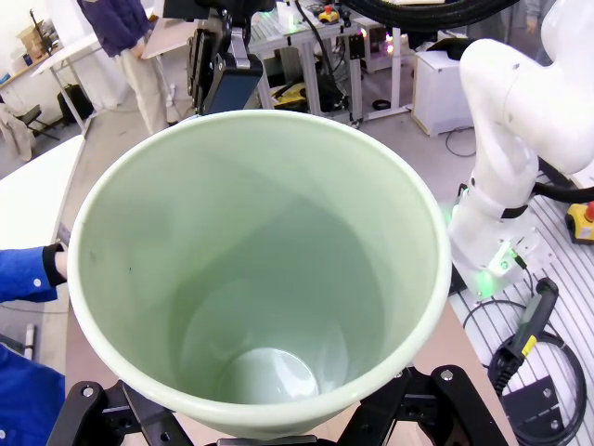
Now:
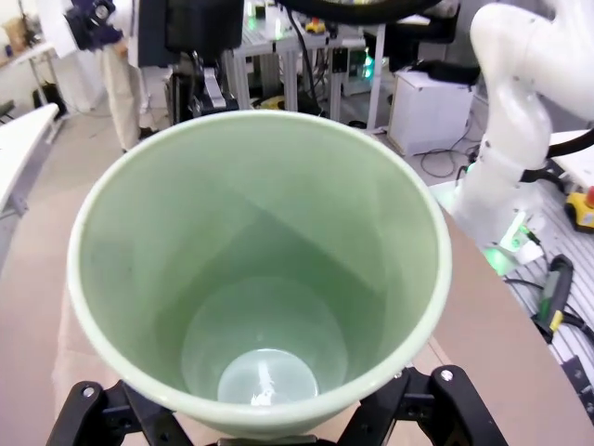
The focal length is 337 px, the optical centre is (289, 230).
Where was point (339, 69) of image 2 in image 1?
[356, 55]
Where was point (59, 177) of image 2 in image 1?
[95, 177]
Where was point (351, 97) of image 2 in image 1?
[374, 73]
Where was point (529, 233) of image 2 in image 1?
[517, 257]
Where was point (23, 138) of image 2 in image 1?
[56, 174]
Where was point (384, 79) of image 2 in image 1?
[406, 53]
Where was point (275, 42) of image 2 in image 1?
[289, 36]
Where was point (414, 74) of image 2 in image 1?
[433, 54]
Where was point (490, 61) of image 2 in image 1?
[474, 101]
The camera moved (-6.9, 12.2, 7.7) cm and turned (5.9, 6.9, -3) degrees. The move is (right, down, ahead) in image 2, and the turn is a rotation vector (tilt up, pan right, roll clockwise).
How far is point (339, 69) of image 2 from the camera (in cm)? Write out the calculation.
Same point in image 1: (356, 55)
Lens distortion: too large to triangulate
Depth ~ 169.5 cm
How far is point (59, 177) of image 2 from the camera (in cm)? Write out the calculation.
Same point in image 1: (95, 177)
Lens distortion: too large to triangulate
Depth ~ 198.6 cm
